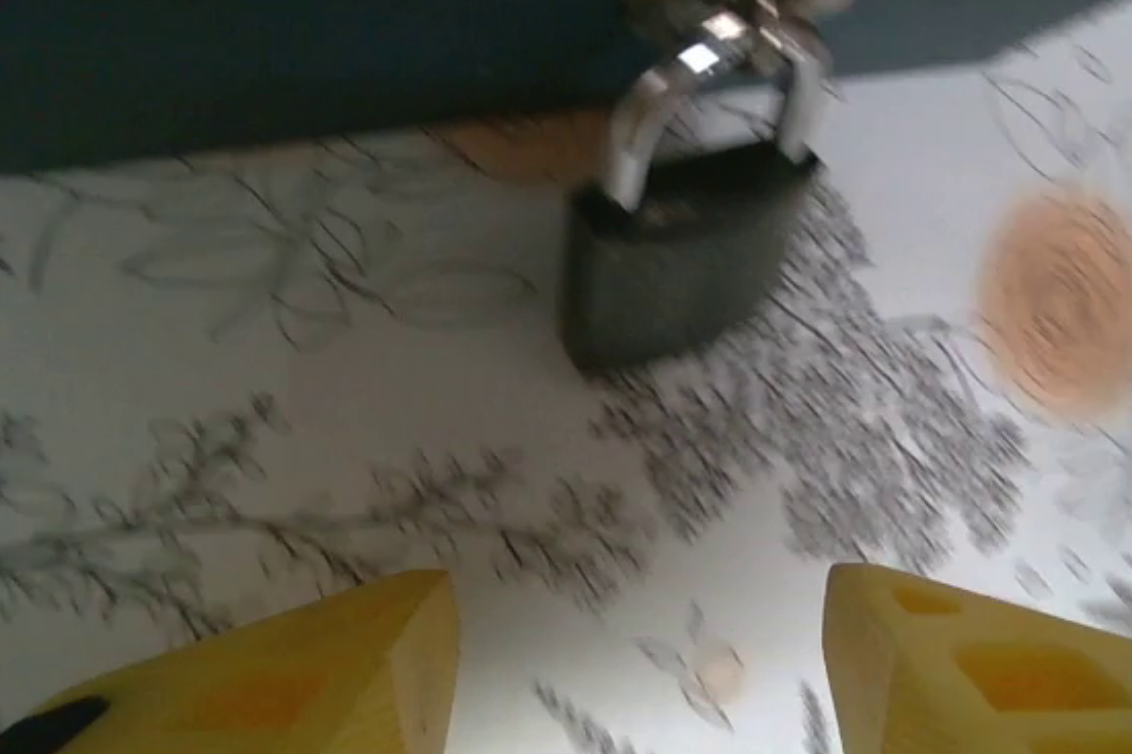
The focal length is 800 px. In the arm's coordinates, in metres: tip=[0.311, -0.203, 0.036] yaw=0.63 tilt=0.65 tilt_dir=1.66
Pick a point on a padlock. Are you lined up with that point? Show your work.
Padlock: at (676, 245)
Going straight down, the gripper lands at: (586, 564)
Offset right in the picture ≈ 0.001 m
Offset up in the picture ≈ 0.041 m
Picture right, in the arm's axes = (cos(yaw), sin(yaw)) = (cos(0.63), sin(0.63)) = (0.808, 0.589)
Picture up, in the arm's axes = (-sin(yaw), cos(yaw)) = (-0.589, 0.808)
Move = offset right × picture right + offset up × picture up = 0.001 × (0.808, 0.589) + 0.041 × (-0.589, 0.808) = (-0.023, 0.034) m
New position = tip + move = (0.311, -0.203) + (-0.023, 0.034) = (0.288, -0.169) m
Distance to move = √((-0.023)² + 0.034²) = 0.041 m
Lined up (within 0.02 m)? 0.041 ≥ 0.02, so no
